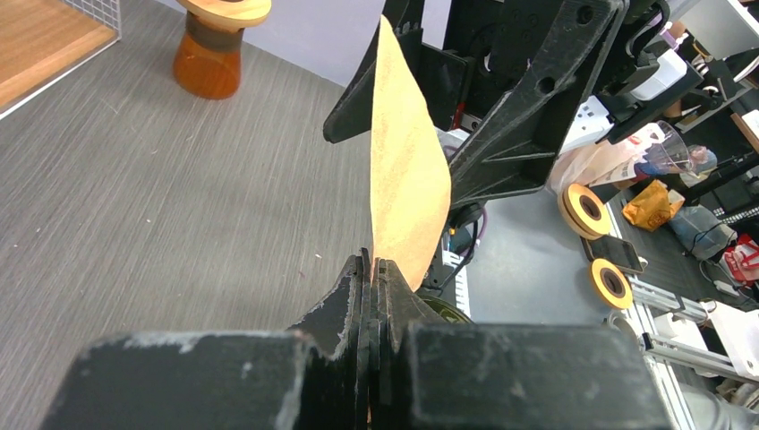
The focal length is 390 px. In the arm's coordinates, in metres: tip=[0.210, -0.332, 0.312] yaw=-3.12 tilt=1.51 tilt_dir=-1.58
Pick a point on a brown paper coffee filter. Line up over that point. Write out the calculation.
Brown paper coffee filter: at (409, 165)
Going straight down, the gripper lands at: (371, 263)
Gap right in the image ≈ 0.003 m
Gap up in the image ≈ 0.030 m
Image right, in the arm's axes = (cos(yaw), sin(yaw)) = (cos(-3.12), sin(-3.12)) = (-1.000, -0.022)
Image up, in the arm's axes = (-sin(yaw), cos(yaw)) = (0.022, -1.000)
Move = gap right × image right + gap up × image up = 0.003 × (-1.000, -0.022) + 0.030 × (0.022, -1.000) = (-0.002, -0.030) m
Goal = tip + move = (0.210, -0.332) + (-0.002, -0.030) = (0.208, -0.362) m
Length of the move = √((-0.002)² + (-0.030)²) = 0.030 m
Lined up to begin with (within 0.02 m)? 0.030 ≥ 0.02, so no
